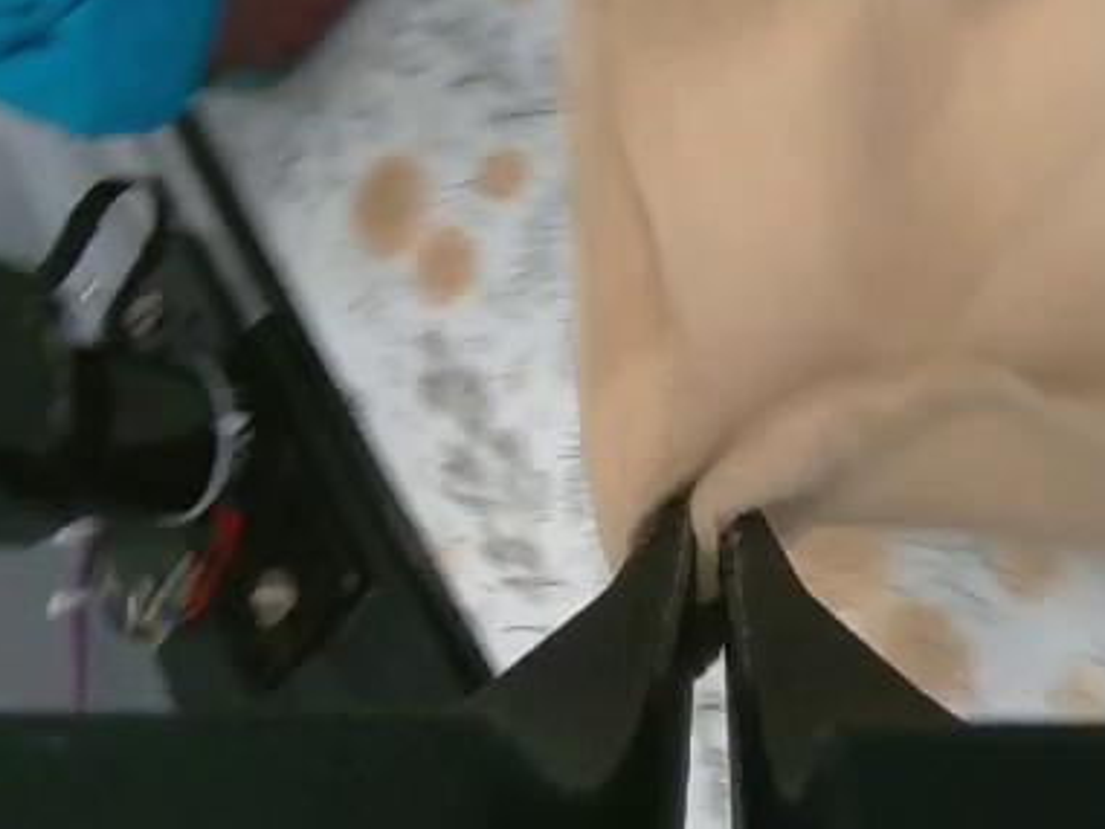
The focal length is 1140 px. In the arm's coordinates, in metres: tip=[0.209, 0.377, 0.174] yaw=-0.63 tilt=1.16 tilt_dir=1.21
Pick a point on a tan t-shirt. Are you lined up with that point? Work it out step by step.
Tan t-shirt: at (1068, 218)
Where the gripper would land if lowered straight down: (1046, 571)
Offset right in the image ≈ 0.027 m
Offset up in the image ≈ 0.064 m
Image right, in the arm's axes = (cos(yaw), sin(yaw)) = (cos(-0.63), sin(-0.63)) = (0.808, -0.589)
Image up, in the arm's axes = (-sin(yaw), cos(yaw)) = (0.589, 0.808)
Move = offset right × image right + offset up × image up = 0.027 × (0.808, -0.589) + 0.064 × (0.589, 0.808) = (0.060, 0.036) m
Goal = tip + move = (0.209, 0.377) + (0.060, 0.036) = (0.269, 0.413) m
Length of the move = √(0.060² + 0.036²) = 0.070 m
Lined up (within 0.02 m)? 0.070 ≥ 0.02, so no
